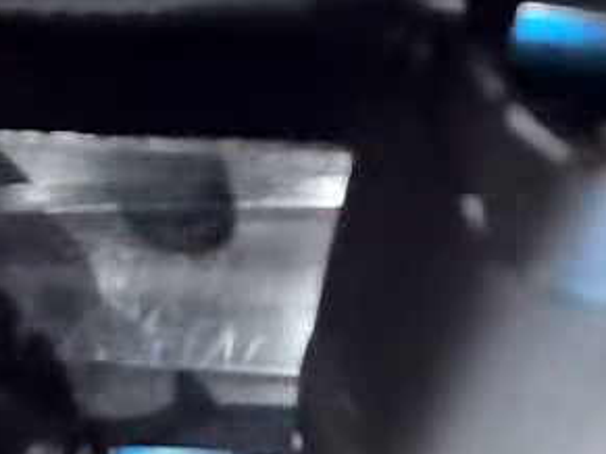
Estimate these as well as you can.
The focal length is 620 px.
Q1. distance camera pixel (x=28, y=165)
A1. 3.1 inches

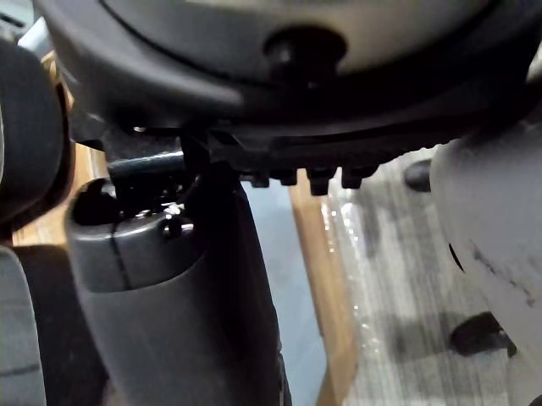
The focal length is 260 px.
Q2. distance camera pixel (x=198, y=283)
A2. 2.4 inches

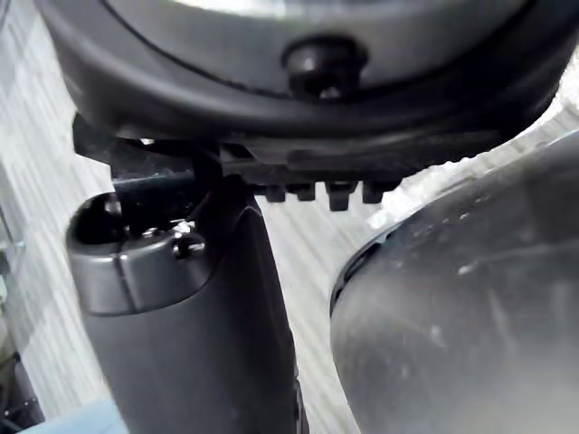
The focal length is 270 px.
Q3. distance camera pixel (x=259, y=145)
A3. 2.3 inches

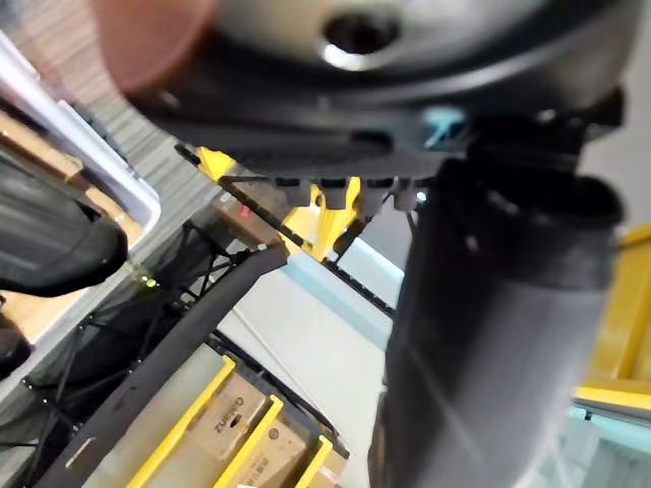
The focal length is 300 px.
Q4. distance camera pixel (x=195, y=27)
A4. 1.6 inches

